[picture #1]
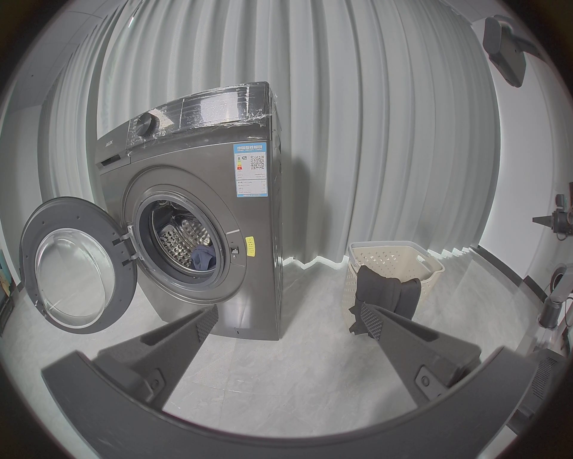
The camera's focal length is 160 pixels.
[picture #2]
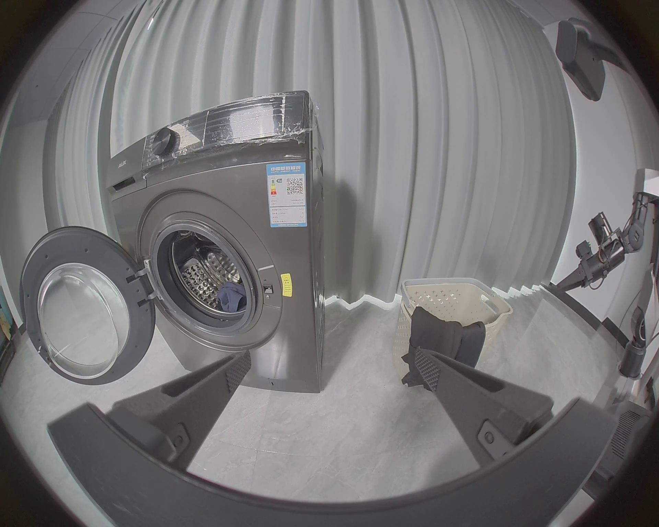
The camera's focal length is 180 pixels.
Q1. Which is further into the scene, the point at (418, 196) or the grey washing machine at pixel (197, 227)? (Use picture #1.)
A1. The point at (418, 196)

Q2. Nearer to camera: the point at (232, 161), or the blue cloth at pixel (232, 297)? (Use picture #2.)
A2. The point at (232, 161)

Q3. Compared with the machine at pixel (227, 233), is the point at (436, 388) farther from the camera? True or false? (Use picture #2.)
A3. False

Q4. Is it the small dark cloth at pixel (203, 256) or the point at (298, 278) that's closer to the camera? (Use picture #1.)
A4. The small dark cloth at pixel (203, 256)

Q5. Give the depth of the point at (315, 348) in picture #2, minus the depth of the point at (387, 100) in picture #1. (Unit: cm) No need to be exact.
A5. -17 cm

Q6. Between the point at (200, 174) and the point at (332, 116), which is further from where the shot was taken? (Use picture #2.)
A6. The point at (332, 116)

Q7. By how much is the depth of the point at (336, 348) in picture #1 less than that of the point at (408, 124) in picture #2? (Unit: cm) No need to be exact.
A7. 11 cm

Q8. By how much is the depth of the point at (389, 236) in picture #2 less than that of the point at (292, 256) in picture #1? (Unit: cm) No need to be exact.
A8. 21 cm

